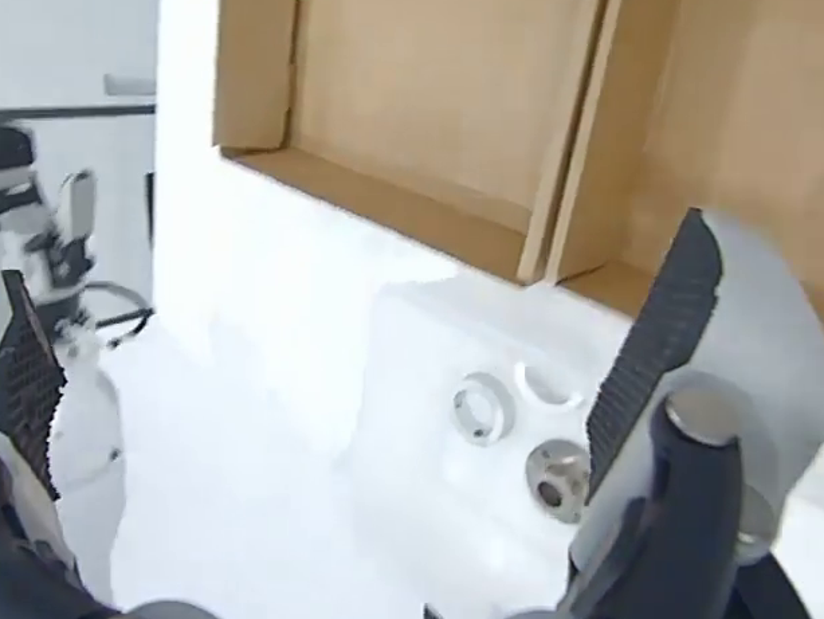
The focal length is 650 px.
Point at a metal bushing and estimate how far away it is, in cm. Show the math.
Pixel: (560, 475)
Edge pixels: (556, 438), (556, 520)
Apparent span = 520 − 438 = 82 px
Actual span ≈ 5.2 cm
Distance from the camera = focal length × actual span ÷ apparent span = 650 × 5.2 ÷ 82 = 41.2 cm
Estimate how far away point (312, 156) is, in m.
0.554
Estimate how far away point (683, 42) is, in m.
0.332
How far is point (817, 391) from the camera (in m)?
0.078
